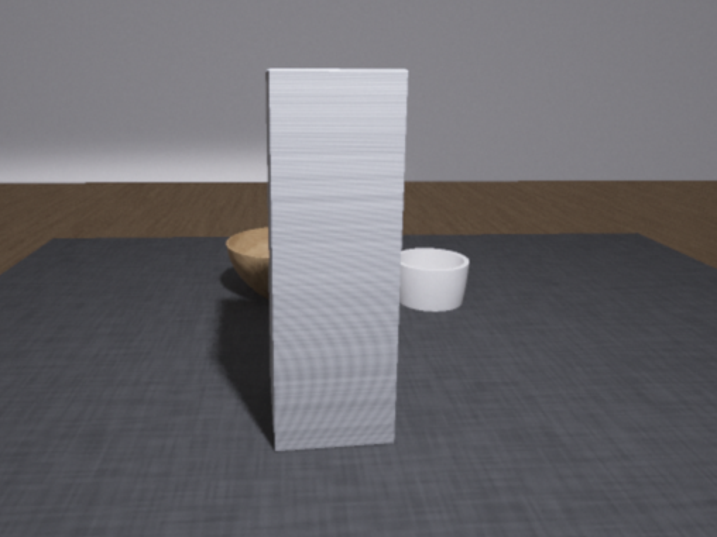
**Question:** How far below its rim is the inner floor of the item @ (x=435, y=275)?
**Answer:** Approximately 1.5 inches.

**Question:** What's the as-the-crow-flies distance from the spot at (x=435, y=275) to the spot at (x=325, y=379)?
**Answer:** Approximately 9.8 inches.

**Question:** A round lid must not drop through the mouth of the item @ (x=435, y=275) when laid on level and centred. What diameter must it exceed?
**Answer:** Approximately 2.7 inches.

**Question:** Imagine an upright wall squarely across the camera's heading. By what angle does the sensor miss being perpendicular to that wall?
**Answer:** Approximately 72°.

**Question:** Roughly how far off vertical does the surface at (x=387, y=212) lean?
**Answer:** Approximately 0°.

